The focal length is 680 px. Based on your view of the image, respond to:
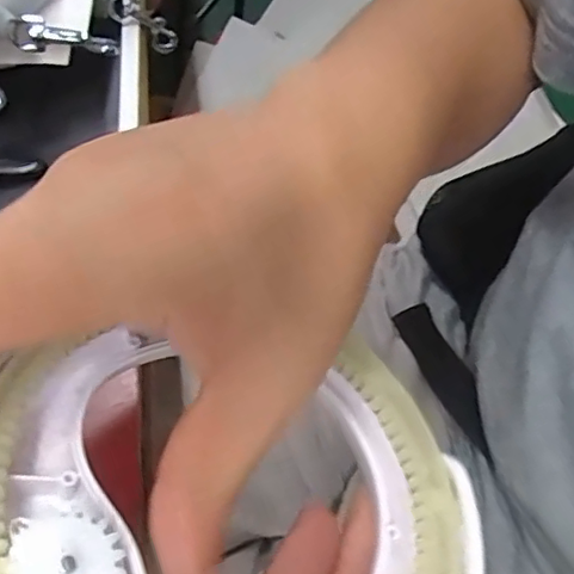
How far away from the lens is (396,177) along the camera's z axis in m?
0.20

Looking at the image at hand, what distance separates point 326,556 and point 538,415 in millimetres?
191

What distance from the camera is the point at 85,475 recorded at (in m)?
0.17

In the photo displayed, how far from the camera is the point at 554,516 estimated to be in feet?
1.10

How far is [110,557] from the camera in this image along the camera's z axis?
155 millimetres

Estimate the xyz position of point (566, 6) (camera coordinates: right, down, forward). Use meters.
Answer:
(0.116, -0.118, 0.291)

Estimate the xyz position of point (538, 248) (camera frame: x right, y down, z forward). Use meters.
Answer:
(0.137, -0.022, 0.393)

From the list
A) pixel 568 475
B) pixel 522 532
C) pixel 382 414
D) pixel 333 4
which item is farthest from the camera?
pixel 333 4

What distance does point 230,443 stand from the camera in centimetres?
16.7

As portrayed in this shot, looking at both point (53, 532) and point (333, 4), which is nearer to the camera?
point (53, 532)

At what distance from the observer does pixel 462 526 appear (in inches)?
7.25

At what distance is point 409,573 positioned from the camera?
182 mm

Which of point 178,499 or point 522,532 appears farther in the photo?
point 522,532

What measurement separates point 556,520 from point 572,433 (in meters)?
0.04

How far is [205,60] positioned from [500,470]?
803mm

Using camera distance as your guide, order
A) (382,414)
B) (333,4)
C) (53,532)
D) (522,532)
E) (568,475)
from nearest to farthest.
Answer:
1. (53,532)
2. (382,414)
3. (568,475)
4. (522,532)
5. (333,4)

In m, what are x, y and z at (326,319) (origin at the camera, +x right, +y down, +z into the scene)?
(0.009, 0.008, 0.174)

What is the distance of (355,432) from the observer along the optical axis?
20.7cm

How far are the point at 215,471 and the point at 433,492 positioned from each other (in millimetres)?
62

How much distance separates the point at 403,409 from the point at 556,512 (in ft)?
0.56

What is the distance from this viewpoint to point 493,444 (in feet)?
1.21

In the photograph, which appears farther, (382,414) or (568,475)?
(568,475)
